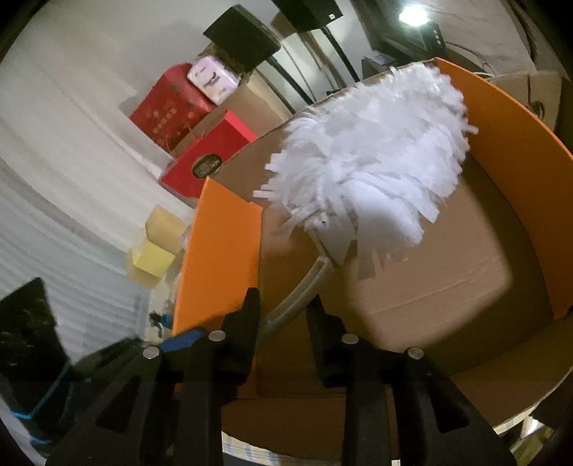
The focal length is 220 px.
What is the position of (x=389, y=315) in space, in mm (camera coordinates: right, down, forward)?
(85, 61, 151)

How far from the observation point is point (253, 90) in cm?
54.0

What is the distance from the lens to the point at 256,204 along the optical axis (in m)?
0.296

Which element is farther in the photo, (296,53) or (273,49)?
(296,53)

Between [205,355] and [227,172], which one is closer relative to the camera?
[205,355]

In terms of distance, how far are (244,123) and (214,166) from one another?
16.3cm

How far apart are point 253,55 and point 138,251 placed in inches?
25.22

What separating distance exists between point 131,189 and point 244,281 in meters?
0.491

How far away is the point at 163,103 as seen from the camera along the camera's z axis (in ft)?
1.690

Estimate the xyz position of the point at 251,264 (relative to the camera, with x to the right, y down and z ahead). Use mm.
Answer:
(-34, 30, 257)

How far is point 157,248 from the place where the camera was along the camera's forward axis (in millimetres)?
295

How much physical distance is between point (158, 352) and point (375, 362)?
0.081 m

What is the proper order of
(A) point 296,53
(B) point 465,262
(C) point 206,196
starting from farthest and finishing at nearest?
(A) point 296,53 > (C) point 206,196 > (B) point 465,262

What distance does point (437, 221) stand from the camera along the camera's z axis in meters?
0.156

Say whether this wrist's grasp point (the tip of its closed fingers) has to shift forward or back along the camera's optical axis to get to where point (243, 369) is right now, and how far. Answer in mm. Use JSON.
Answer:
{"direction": "back", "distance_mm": 61}

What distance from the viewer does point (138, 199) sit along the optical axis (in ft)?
1.701

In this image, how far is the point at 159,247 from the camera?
296 millimetres

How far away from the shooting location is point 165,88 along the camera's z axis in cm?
48.1

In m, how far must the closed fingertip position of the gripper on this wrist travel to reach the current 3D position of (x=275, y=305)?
0.101

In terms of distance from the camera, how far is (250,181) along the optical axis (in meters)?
0.263

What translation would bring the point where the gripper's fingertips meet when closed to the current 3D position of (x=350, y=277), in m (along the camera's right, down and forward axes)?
(0.061, -0.001, 0.059)

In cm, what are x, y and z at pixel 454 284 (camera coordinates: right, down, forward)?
(13.2, 3.5, 12.7)

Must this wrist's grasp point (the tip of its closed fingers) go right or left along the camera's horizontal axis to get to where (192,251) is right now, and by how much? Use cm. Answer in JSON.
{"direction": "left", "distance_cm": 8.5}

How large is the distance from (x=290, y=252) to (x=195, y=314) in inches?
4.77

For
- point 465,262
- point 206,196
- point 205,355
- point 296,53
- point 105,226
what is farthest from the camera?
point 296,53

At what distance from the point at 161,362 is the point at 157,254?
0.276m

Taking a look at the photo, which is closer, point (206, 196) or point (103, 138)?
point (206, 196)
